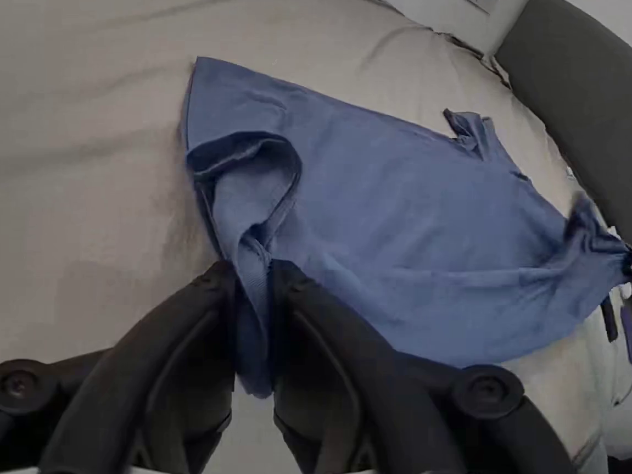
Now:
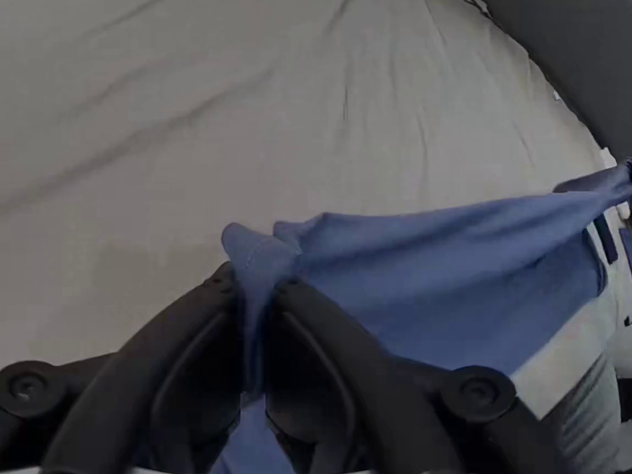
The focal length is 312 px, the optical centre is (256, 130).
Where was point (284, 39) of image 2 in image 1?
[313, 69]
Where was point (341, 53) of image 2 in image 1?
[369, 95]
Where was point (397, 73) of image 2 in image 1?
[423, 124]
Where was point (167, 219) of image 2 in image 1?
[157, 232]
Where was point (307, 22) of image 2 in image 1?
[338, 59]
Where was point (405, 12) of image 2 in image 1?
[432, 69]
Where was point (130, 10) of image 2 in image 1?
[159, 10]
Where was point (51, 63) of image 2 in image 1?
[65, 42]
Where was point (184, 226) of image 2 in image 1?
[175, 244]
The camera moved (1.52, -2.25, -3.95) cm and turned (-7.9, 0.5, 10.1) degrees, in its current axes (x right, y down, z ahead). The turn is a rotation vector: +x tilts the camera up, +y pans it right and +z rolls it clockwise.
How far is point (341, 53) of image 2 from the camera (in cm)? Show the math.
Same point in image 1: (369, 95)
Lens distortion: small
With the camera's turn undone = (369, 95) rotated by (7.9, -0.5, -10.1) degrees = (357, 31)
Disparity in y = 31 - 53 = -22 px
Pixels from centre = 31 - 130 = -99 px
Depth = (focal length · move down - pixels from centre · move ahead) / disparity = (312 · (-2.25) - (-99) · (-3.95)) / (-22) = (-702 - 391.05) / (-22) = -1093.05 / (-22) = 49.7 cm
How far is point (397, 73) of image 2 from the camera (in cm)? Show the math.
Same point in image 1: (423, 124)
Lens distortion: too large to triangulate
Depth by eye ≈ 50.9 cm
